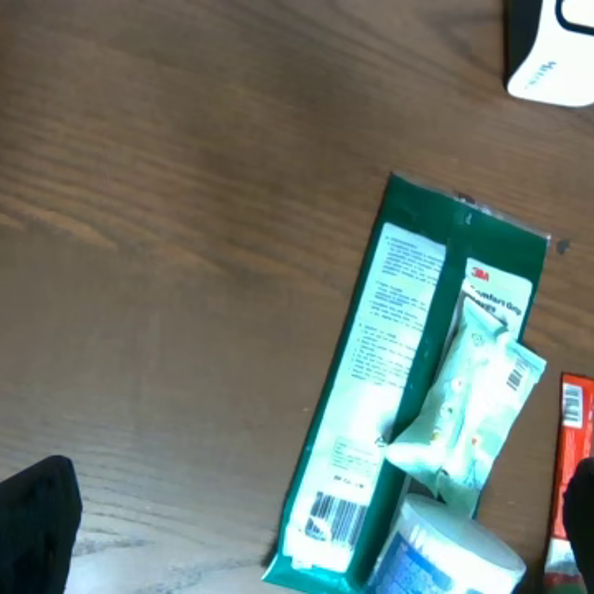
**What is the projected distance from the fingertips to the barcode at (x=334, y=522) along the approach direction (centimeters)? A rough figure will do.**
19cm

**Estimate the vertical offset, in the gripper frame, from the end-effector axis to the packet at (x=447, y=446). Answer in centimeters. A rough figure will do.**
down: 17cm

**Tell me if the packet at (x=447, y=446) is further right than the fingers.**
yes

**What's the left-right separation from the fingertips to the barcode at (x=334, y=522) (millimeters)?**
right: 12mm

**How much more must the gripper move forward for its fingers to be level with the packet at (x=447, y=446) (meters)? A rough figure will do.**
0.20m

